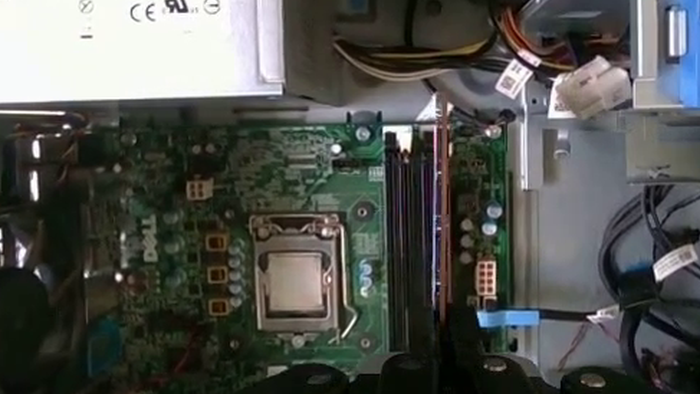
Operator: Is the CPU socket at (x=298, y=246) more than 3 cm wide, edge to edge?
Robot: Yes
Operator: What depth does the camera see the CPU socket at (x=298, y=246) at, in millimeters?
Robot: 317 mm
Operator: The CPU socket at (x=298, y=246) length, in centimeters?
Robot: 6.6 cm
